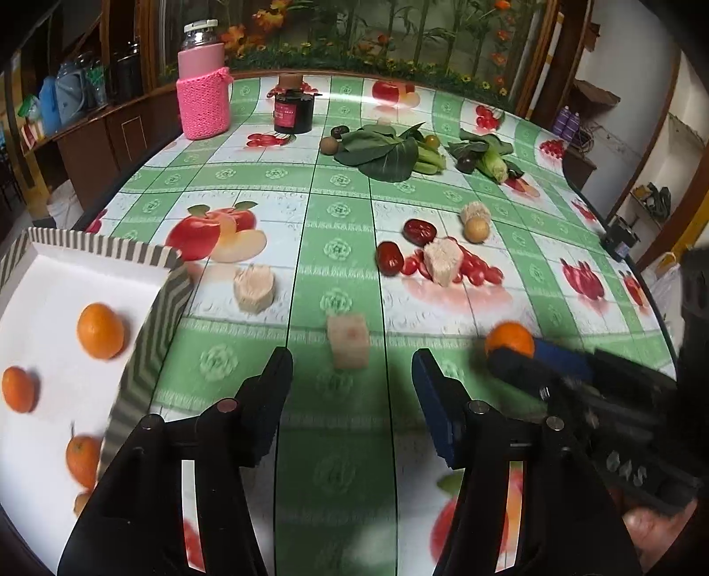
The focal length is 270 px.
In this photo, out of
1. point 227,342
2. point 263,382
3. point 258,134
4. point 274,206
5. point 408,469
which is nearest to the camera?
point 263,382

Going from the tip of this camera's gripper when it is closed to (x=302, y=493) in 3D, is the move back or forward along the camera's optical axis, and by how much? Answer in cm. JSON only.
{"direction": "back", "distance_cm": 2.9}

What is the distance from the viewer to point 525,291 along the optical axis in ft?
0.679

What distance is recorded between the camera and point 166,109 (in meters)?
0.823

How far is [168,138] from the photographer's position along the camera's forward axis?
0.308m

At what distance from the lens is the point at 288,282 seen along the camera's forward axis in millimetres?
180

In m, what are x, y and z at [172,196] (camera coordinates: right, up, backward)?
(-0.184, 0.096, -0.226)

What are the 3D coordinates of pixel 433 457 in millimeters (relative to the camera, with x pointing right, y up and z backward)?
(43, -89, -120)

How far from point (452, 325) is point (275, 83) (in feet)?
1.678

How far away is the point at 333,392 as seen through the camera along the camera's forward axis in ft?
0.457

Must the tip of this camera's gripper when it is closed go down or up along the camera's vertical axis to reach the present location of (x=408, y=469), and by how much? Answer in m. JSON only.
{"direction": "down", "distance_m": 0.057}

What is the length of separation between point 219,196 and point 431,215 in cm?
20.6

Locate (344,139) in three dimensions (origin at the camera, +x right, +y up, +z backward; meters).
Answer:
(-0.009, 0.176, -0.286)

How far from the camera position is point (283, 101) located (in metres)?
0.298

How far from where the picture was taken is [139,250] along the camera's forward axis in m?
0.136

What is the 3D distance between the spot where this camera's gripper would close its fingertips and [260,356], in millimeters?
53

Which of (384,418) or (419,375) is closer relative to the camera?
(419,375)

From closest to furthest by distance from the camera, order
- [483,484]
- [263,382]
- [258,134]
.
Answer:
[483,484] < [263,382] < [258,134]

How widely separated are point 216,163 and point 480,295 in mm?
309

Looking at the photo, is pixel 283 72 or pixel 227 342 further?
pixel 283 72

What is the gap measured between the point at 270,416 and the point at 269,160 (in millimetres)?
283

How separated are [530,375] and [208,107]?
443mm

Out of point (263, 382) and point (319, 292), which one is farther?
point (319, 292)

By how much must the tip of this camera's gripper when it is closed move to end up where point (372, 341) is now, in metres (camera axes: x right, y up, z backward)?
(0.013, 0.004, -0.031)

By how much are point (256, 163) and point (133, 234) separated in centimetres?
15.6

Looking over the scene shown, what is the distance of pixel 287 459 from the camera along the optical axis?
0.112 metres

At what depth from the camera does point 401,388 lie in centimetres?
14.5
